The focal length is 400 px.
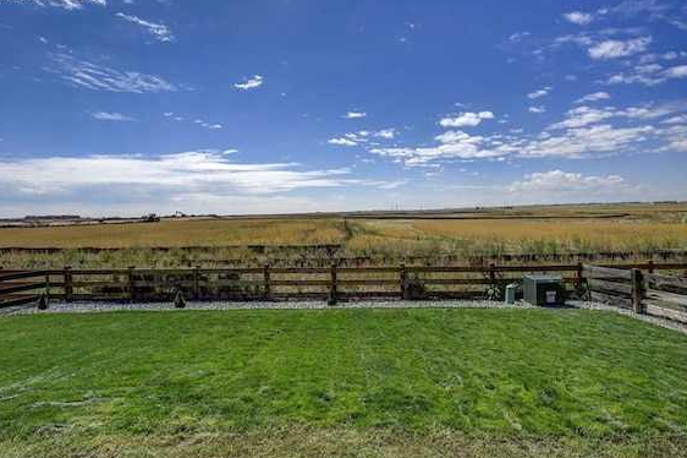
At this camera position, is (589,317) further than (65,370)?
Yes

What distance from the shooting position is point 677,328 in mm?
8054

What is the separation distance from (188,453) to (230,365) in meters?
2.24

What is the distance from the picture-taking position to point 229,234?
41928 millimetres

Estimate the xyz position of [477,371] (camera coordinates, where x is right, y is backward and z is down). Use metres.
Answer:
(1.82, -5.43, 1.93)

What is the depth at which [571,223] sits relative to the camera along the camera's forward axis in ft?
194

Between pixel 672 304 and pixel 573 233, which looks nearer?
pixel 672 304

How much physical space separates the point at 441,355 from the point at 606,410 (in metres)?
2.30

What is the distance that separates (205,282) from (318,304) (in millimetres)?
3700

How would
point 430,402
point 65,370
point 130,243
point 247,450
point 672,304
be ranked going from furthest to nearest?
point 130,243 → point 672,304 → point 65,370 → point 430,402 → point 247,450

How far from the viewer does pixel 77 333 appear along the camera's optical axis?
8127 mm

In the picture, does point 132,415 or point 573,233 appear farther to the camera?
point 573,233

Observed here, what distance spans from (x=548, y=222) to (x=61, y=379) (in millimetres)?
73432

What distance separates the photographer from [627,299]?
1018 cm

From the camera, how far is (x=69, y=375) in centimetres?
558

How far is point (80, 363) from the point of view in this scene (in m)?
6.13

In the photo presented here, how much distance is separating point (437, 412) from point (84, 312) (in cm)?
1013

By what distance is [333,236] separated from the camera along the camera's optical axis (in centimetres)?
3279

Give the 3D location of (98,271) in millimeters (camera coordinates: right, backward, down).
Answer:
(-7587, -12368, 1306)

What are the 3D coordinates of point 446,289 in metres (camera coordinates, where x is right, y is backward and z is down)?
(3.52, -13.54, 2.06)

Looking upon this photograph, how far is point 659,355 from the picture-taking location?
6102 millimetres

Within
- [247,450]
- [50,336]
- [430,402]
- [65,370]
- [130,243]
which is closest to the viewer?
[247,450]

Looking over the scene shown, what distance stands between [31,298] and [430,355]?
12.6m
